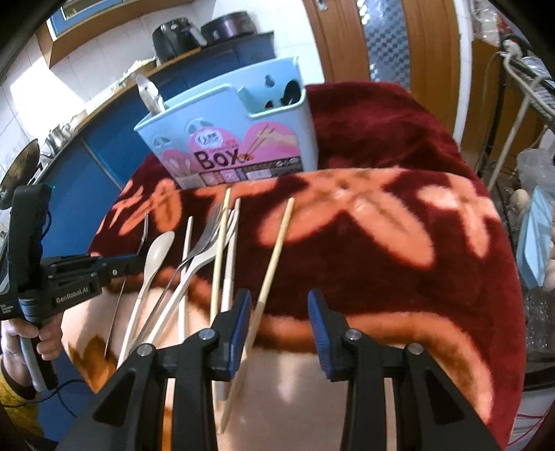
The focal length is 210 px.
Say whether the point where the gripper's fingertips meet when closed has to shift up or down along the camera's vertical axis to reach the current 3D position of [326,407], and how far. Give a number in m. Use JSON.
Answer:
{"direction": "down", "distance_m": 0.059}

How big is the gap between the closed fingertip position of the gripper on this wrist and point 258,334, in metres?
0.028

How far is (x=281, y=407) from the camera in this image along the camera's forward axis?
0.323ft

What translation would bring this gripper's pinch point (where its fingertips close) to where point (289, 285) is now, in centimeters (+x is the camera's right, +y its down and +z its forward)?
(0.6, -0.6, 1.4)

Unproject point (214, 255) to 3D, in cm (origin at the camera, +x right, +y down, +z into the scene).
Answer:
(-5.2, 1.2, 16.7)

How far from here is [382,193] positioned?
162 millimetres

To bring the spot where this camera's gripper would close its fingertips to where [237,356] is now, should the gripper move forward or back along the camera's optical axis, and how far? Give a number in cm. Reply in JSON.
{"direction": "back", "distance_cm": 5.5}

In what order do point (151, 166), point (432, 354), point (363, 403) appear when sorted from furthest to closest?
1. point (151, 166)
2. point (432, 354)
3. point (363, 403)

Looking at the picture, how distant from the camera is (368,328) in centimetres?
11.2

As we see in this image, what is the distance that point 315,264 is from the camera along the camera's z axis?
0.146 meters

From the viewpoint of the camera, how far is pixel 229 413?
0.333 feet

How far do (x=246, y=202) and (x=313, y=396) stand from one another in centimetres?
17.2

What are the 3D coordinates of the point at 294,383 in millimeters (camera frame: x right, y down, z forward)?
(9, 85, 105)

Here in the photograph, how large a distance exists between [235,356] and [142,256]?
0.178 meters

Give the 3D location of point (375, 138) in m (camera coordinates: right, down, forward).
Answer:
(0.117, -0.124, 0.216)

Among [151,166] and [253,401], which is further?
[151,166]

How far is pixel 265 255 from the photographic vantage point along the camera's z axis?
163mm

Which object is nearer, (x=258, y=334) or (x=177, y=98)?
(x=258, y=334)

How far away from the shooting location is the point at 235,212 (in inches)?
7.32

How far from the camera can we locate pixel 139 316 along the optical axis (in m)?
0.165

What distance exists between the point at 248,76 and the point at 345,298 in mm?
227

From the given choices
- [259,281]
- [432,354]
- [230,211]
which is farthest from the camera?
[230,211]

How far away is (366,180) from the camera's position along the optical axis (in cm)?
17.5

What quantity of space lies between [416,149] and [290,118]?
15.0 cm

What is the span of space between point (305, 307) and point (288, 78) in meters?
0.211

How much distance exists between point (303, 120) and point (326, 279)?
13.6cm

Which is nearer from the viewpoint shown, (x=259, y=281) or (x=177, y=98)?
(x=259, y=281)
